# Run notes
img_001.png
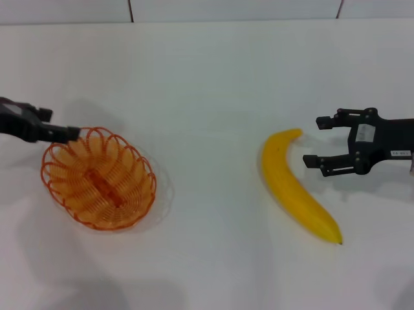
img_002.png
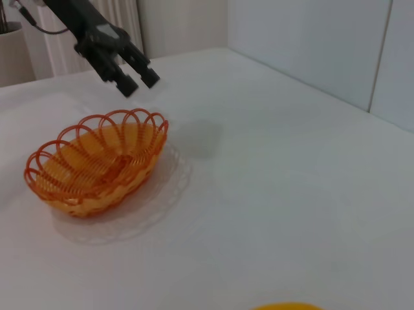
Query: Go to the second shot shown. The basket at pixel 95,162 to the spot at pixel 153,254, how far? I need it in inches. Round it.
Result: 6 inches
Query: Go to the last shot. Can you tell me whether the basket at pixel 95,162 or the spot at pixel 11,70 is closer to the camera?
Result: The basket at pixel 95,162
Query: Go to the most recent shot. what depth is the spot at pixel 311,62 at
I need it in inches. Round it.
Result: 25 inches
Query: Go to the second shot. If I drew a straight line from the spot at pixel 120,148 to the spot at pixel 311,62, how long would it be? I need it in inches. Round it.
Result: 13 inches
